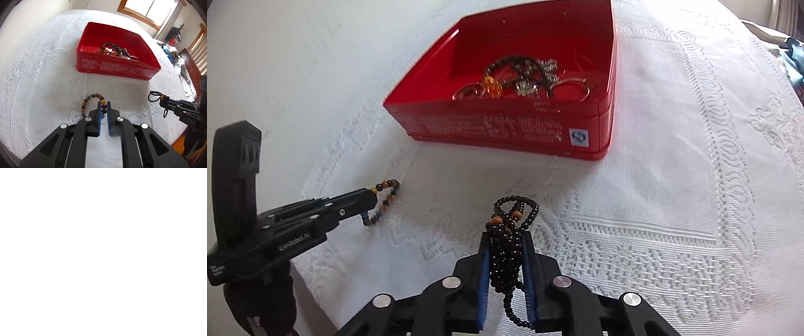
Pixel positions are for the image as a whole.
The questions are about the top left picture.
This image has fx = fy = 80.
Question: Does the point at (x=111, y=148) appear deeper in the image than the red tin box at (x=117, y=68)? (Y/N)
Answer: N

Question: How far back from the lens is the point at (x=127, y=108)?
Answer: 7 inches

Question: Let me know the depth of the point at (x=44, y=72).
Answer: 7 inches

Question: I want to know how far the point at (x=108, y=63) is from the camera.
Answer: 7 inches

Question: Tell me the distance from the viewpoint to the point at (x=119, y=129).
Answer: 3 inches

Question: Looking at this photo, what's the depth of the point at (x=131, y=48)?
Answer: 13 inches

